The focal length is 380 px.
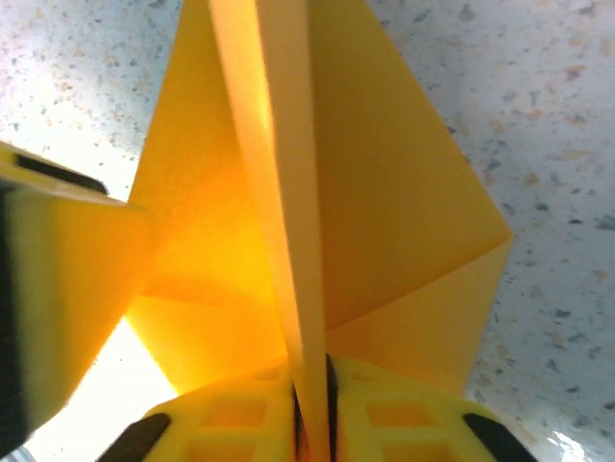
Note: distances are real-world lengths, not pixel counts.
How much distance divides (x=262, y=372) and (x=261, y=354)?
1.07 inches

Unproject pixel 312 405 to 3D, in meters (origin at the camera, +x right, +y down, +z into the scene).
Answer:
(0.001, 0.030, 0.067)

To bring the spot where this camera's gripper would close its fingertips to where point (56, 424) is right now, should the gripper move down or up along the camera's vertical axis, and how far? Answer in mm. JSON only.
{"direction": "down", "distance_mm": 71}

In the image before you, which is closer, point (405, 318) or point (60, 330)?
point (60, 330)

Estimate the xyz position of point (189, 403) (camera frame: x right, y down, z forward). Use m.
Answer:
(-0.021, 0.030, 0.066)

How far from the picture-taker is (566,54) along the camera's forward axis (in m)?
0.070

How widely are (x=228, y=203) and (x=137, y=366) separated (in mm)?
102

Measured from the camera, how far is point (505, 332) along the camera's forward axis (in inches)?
3.27

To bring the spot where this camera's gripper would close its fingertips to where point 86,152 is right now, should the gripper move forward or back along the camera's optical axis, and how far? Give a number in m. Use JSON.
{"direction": "forward", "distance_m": 0.058}

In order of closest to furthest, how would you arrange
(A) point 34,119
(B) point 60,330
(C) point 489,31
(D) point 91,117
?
(B) point 60,330 → (C) point 489,31 → (D) point 91,117 → (A) point 34,119

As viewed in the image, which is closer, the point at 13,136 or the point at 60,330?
the point at 60,330

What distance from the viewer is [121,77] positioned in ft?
0.437

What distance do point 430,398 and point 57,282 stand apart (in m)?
0.063

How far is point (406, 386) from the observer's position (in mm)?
72

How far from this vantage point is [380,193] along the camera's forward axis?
0.086 m

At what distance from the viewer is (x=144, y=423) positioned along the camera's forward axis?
0.060 metres

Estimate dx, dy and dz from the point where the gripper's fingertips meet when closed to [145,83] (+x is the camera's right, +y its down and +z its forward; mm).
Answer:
(-57, -86, 35)

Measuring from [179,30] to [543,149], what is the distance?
90mm

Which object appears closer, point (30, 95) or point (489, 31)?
point (489, 31)

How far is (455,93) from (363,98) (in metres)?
0.019

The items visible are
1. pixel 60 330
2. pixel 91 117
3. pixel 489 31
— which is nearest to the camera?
pixel 60 330

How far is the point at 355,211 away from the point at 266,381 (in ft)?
0.137

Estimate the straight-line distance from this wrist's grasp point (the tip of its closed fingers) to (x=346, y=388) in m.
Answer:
0.024

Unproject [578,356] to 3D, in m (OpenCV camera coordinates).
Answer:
(0.056, 0.025, 0.077)

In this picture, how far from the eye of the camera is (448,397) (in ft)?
0.223

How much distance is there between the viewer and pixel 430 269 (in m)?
0.085

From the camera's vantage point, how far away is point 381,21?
0.085 metres
